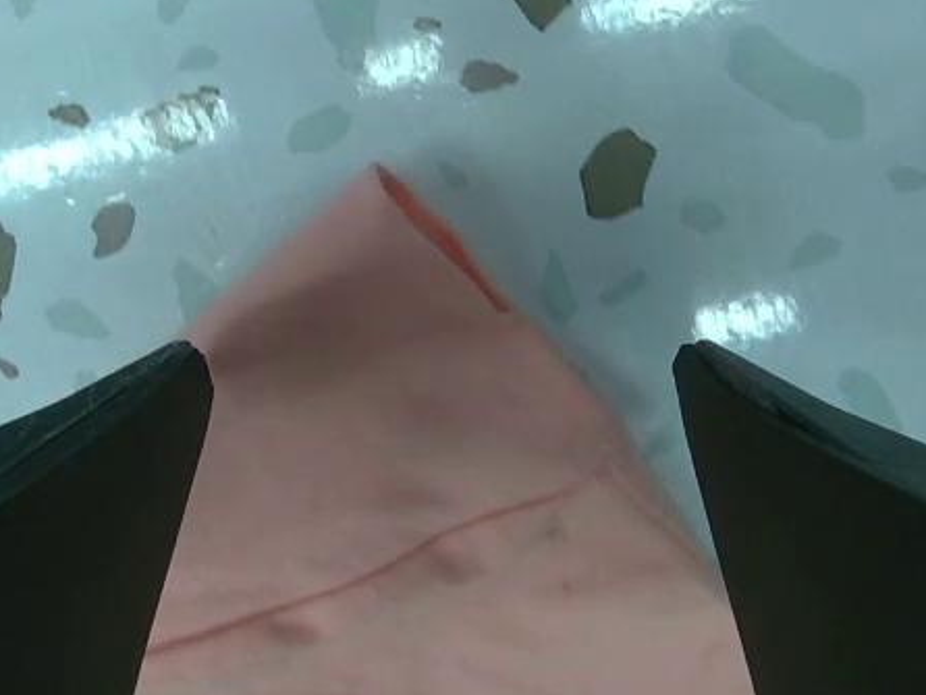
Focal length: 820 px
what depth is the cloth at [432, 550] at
Approx. 191mm
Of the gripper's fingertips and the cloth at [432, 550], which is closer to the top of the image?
The gripper's fingertips
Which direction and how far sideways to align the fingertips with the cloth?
2mm to the left
